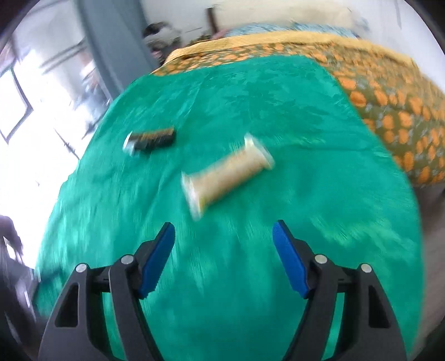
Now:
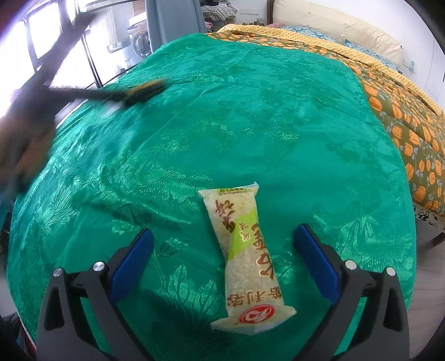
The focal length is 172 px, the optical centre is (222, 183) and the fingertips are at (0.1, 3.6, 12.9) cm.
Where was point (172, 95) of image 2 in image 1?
[129, 196]
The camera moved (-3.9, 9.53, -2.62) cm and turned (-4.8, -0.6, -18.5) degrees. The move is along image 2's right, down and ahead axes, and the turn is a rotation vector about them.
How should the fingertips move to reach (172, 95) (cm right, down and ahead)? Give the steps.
In image 1: (129, 196)
Lens distortion: too large to triangulate
Depth ≈ 23.3 cm
Right of the camera ≈ -7.8 cm
Down from the camera ≈ -13.7 cm
Offset = (right, down, depth) - fingertips = (-7.8, -13.7, 23.3) - (0.1, 3.6, 12.9) = (-7.9, -17.3, 10.4) cm
Would the fingertips close on that exact spot? no
